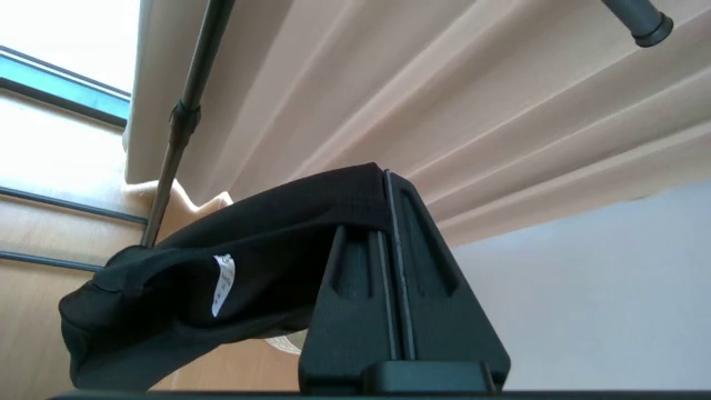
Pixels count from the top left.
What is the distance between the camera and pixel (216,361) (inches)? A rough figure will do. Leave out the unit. 43
